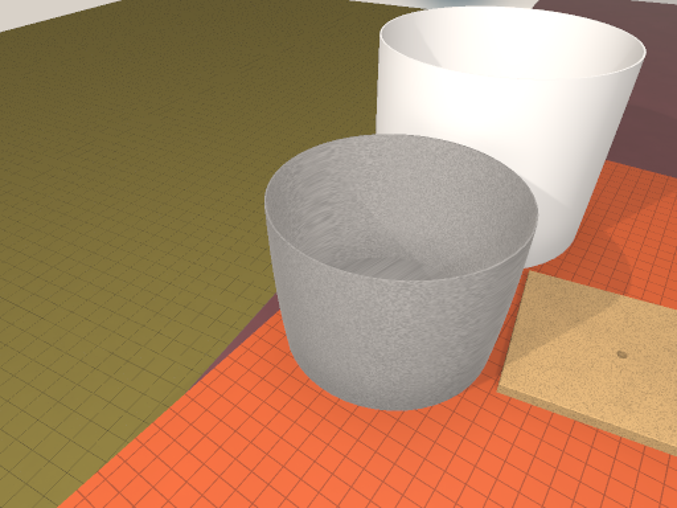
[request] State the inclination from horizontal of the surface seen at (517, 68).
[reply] approx. 90°
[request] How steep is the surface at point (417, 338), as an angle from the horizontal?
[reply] approx. 88°
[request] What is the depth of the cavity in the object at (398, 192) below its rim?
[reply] approx. 12 centimeters
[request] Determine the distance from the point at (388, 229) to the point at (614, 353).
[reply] approx. 19 centimeters
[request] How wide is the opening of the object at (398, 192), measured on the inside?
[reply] approx. 16 centimeters
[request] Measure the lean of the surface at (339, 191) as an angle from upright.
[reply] approx. 1°
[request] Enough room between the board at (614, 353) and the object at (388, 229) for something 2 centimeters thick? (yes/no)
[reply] no
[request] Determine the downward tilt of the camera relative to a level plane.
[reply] approx. 39°
